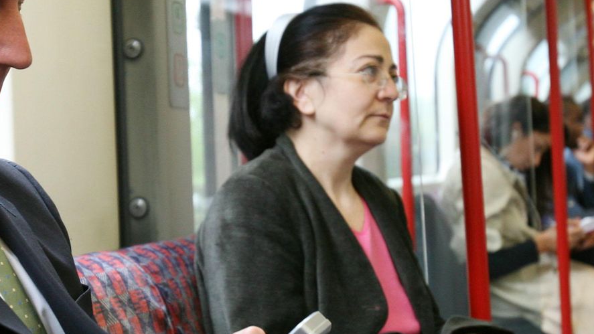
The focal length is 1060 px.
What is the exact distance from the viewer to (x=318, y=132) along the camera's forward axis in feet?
8.23

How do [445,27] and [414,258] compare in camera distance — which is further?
[445,27]

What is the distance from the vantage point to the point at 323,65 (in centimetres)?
251

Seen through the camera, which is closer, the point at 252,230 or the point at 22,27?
the point at 22,27

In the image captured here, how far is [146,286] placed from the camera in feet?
6.89

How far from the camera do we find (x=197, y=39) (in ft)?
9.30

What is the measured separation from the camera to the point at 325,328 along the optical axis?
1.35 m

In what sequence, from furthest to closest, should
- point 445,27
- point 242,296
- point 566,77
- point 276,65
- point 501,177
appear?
point 566,77 > point 501,177 > point 445,27 > point 276,65 > point 242,296

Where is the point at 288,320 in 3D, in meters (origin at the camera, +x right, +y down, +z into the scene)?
(-0.02, 0.31, 2.13)

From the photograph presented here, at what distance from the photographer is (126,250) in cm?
224

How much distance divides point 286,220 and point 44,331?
0.88 metres

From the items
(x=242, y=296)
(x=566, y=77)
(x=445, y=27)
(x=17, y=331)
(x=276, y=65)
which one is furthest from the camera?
(x=566, y=77)

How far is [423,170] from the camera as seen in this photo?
11.1ft

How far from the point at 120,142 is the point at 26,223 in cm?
110

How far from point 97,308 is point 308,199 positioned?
1.97ft

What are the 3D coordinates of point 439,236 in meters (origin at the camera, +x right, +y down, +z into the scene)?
(0.42, 0.21, 3.14)

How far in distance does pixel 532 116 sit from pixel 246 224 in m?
2.68

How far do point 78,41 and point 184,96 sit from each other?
15.1 inches

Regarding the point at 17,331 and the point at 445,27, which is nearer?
the point at 17,331

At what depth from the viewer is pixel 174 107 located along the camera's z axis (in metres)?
2.75

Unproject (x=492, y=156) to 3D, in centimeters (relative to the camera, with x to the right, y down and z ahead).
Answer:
(68, -4, 369)

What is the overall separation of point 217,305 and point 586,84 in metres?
14.0

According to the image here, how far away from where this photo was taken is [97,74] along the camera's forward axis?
2575 mm
